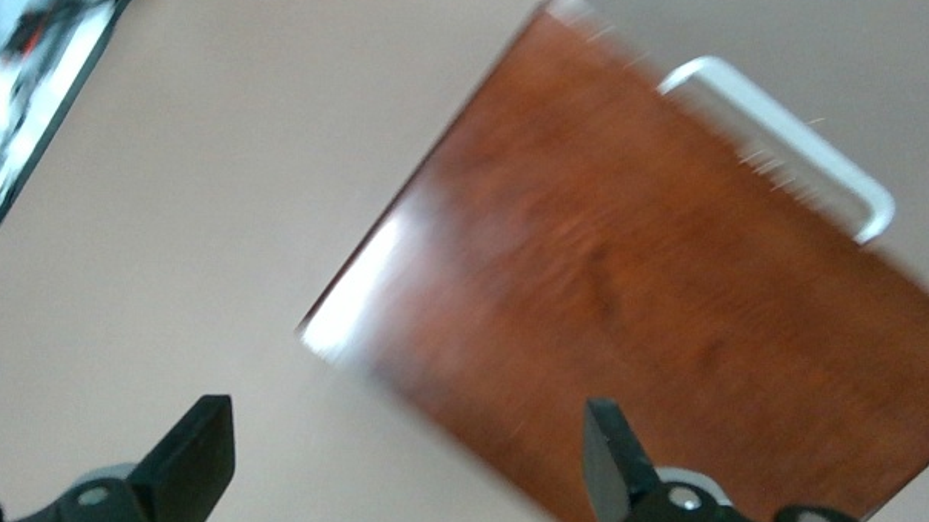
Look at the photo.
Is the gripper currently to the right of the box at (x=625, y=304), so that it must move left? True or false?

False

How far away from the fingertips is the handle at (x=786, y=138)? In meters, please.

About 0.33 m

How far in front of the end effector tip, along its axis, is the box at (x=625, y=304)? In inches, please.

About 8 in

